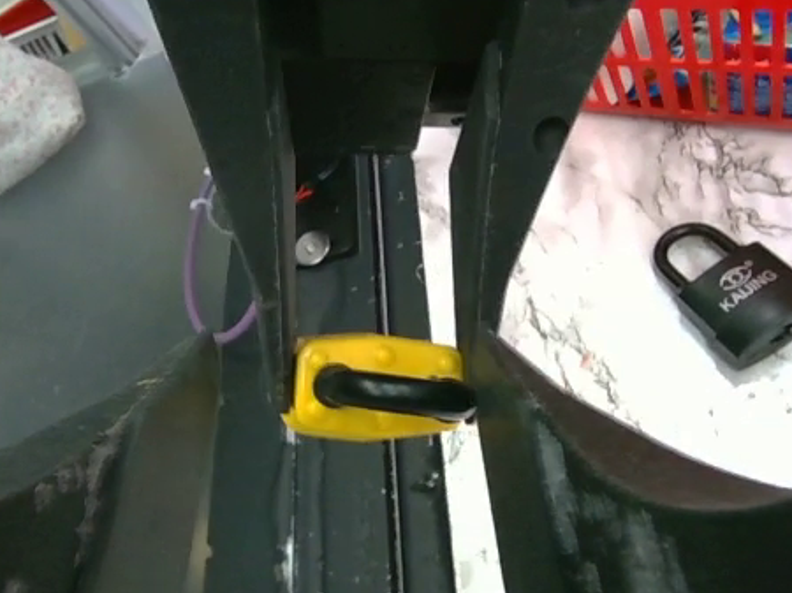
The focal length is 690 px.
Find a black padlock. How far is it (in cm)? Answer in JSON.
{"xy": [748, 303], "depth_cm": 34.9}
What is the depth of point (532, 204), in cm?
15.8
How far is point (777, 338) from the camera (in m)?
0.348
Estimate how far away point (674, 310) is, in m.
0.391
